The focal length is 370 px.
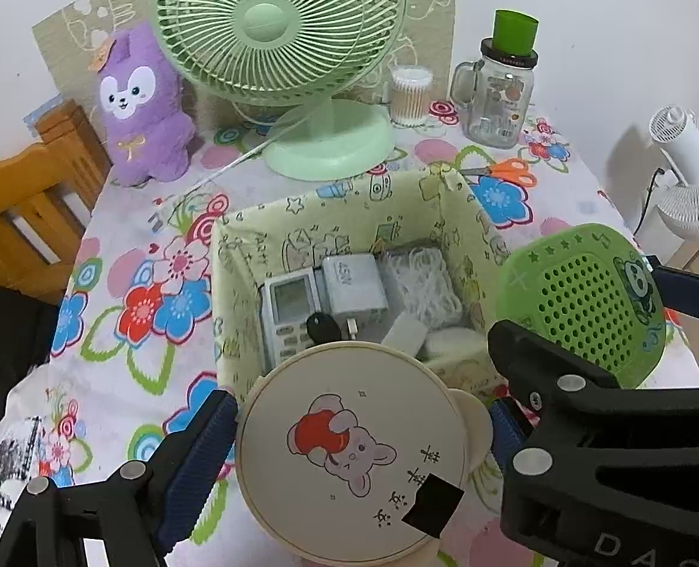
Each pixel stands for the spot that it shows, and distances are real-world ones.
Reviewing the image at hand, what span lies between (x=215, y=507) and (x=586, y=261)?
29.5 cm

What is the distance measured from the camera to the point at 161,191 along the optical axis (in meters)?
0.45

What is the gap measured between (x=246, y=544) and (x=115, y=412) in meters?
0.17

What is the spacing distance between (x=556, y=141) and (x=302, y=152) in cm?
37.7

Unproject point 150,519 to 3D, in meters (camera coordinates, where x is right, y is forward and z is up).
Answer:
(-0.043, 0.058, -0.050)

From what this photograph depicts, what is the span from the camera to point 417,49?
1.490 ft

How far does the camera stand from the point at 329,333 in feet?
0.89

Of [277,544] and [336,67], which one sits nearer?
[277,544]

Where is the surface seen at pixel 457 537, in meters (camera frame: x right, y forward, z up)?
(0.079, 0.214, -0.187)

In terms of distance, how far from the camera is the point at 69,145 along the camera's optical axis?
0.41 metres

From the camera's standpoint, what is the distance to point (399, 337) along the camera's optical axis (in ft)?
0.84

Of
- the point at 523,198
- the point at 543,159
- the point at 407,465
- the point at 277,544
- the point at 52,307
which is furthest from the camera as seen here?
the point at 52,307

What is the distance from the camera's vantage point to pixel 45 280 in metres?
0.65

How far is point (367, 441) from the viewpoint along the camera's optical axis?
0.10m

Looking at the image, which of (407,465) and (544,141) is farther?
(544,141)

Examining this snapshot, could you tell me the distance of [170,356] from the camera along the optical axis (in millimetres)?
309

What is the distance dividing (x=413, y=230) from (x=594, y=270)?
203 mm

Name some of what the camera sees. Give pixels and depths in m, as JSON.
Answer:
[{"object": "round cream case", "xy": [350, 449], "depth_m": 0.102}, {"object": "fabric bin", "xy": [249, 240], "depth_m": 0.283}]
